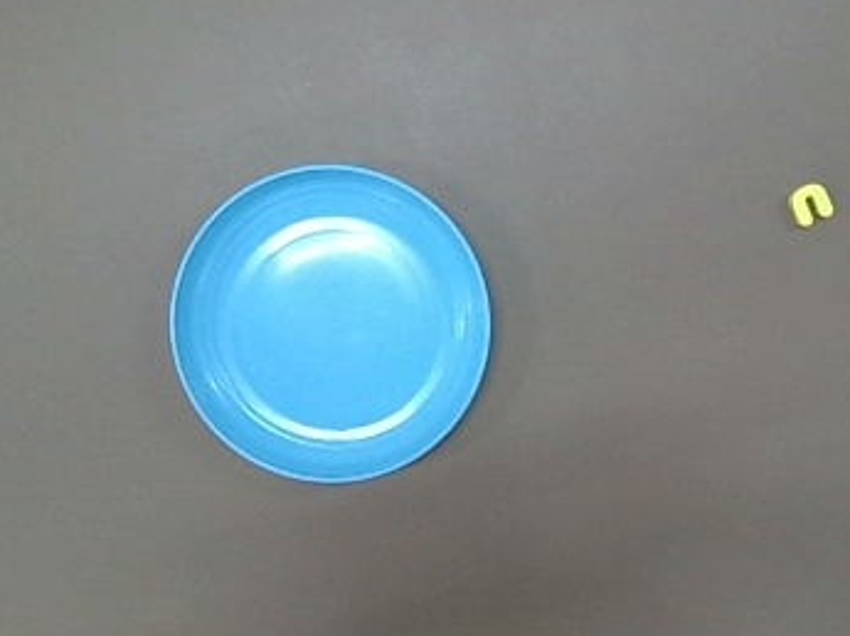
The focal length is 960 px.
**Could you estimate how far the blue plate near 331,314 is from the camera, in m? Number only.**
0.608

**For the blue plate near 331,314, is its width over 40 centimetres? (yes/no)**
No.

